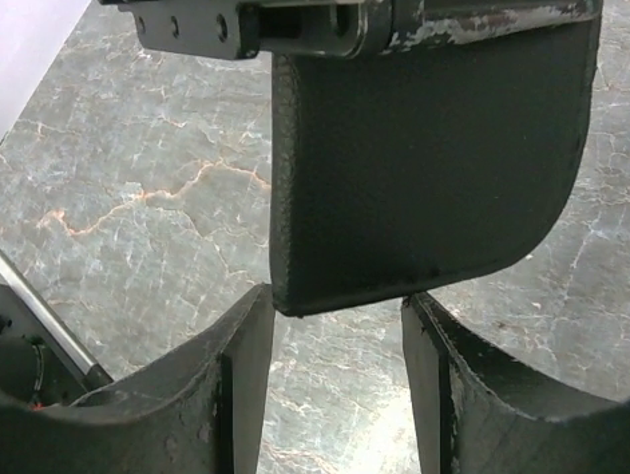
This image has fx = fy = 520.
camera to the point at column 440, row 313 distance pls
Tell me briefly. I'd say 11.9 centimeters.
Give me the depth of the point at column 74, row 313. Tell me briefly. The depth is 43.1 centimeters.
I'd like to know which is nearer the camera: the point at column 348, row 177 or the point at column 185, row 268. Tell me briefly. It looks like the point at column 348, row 177 is nearer.
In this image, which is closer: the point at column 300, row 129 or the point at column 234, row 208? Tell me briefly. the point at column 300, row 129
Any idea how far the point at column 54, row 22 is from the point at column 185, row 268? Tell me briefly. Estimated: 36.5 centimeters.
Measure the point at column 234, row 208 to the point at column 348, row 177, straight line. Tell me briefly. Approximately 28.8 centimeters.
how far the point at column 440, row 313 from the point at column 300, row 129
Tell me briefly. Around 5.4 centimeters, point to point.
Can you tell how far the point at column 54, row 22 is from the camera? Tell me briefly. About 57.2 centimeters.
